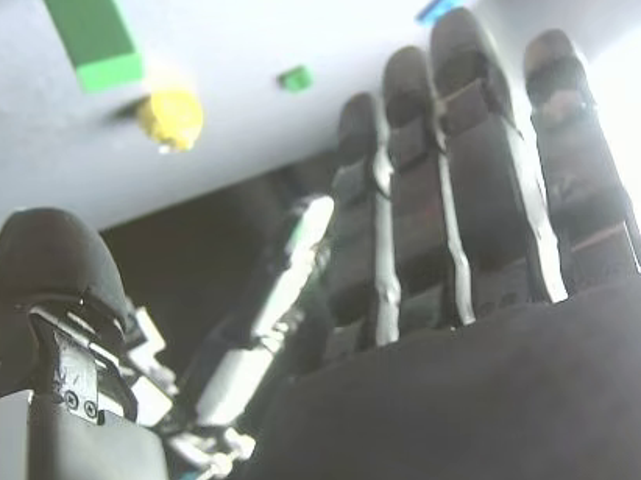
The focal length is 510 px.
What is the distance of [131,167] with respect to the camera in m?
0.577

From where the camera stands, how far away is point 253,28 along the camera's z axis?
41.7 centimetres

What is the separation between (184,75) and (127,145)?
112 millimetres

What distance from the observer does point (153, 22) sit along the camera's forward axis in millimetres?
356

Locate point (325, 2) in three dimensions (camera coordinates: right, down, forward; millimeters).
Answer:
(5, -191, 423)

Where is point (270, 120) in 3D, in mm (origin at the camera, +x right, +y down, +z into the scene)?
(-57, -142, 635)

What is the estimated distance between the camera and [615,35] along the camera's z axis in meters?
0.486

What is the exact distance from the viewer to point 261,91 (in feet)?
1.768

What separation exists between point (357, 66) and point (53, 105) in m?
0.313

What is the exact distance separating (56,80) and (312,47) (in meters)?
0.217

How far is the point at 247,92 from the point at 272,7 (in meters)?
0.135

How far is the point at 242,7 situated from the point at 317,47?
12.6 centimetres

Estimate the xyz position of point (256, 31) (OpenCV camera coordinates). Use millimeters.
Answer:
(-49, -164, 422)

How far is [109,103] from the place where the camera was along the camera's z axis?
1.415 feet

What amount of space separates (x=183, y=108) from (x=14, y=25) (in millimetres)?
159

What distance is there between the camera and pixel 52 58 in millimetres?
347

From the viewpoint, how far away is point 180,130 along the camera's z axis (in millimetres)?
453

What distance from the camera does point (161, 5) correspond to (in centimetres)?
34.3
